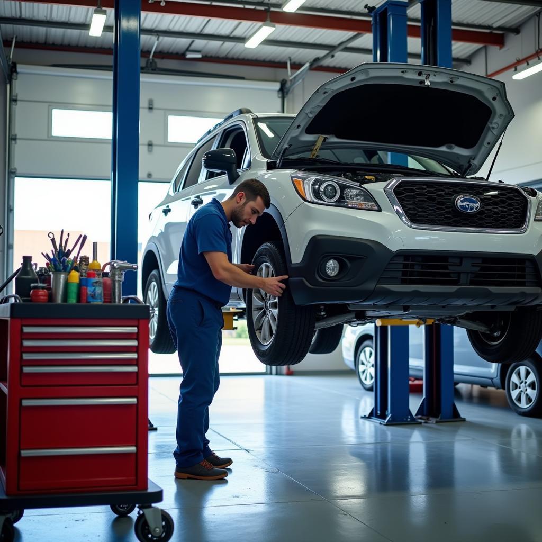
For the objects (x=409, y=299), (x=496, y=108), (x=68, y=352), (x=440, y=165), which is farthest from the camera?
(x=440, y=165)

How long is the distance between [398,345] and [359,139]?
2.85 m

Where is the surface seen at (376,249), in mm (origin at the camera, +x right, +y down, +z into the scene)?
(513, -104, 3361)

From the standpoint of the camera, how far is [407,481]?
4.11m

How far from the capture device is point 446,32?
657 cm

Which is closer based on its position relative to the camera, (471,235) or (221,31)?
(471,235)

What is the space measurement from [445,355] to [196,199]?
302 centimetres

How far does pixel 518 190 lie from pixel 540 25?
8.30 m

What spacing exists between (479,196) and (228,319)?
2.44m

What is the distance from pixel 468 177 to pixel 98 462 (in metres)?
2.98

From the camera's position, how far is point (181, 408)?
399cm

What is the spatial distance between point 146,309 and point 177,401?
559 centimetres

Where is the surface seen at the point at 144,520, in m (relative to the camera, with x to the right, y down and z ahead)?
(-0.52, 1.02, 2.82)

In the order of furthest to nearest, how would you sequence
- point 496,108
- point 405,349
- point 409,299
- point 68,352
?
1. point 405,349
2. point 496,108
3. point 409,299
4. point 68,352

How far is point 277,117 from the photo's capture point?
4855mm

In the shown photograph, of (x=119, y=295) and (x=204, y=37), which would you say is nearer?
(x=119, y=295)

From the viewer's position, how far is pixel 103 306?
278cm

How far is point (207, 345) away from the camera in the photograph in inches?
154

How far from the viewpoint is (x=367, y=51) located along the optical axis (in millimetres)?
12109

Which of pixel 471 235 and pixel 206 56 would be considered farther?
pixel 206 56

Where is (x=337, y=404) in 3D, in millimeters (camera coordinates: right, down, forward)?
(766, 1535, 7980)

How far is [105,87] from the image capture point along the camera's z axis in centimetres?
1136

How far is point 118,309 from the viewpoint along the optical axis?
2.80 meters
